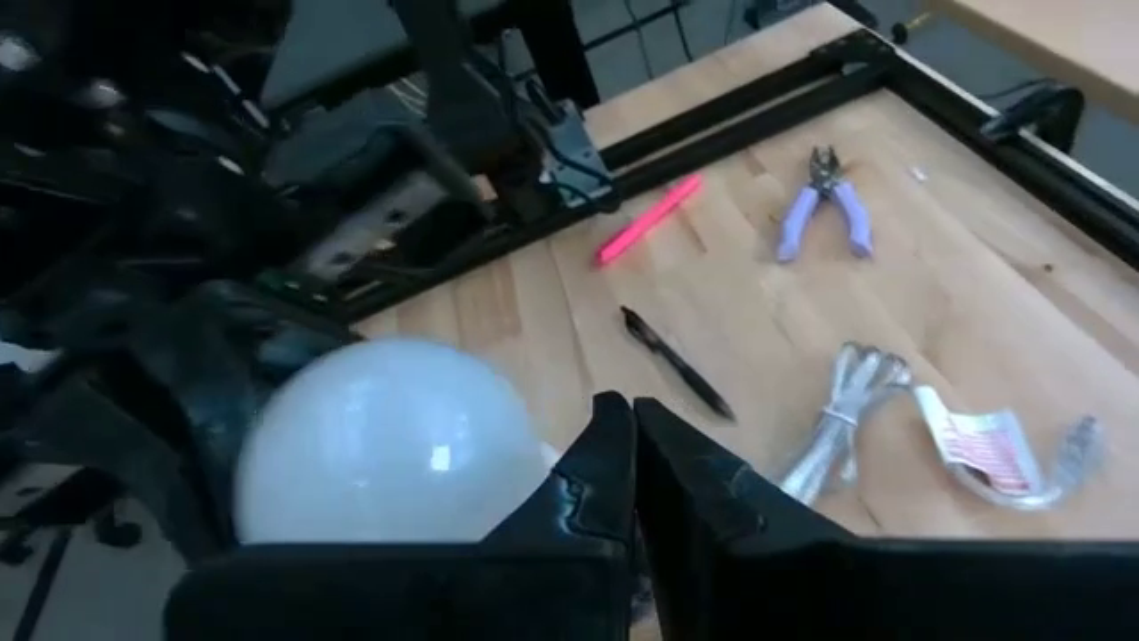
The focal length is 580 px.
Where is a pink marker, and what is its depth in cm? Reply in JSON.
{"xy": [650, 219], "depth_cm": 49.0}
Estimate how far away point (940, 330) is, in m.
0.359
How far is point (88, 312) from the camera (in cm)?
12.8
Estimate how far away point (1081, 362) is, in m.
0.321
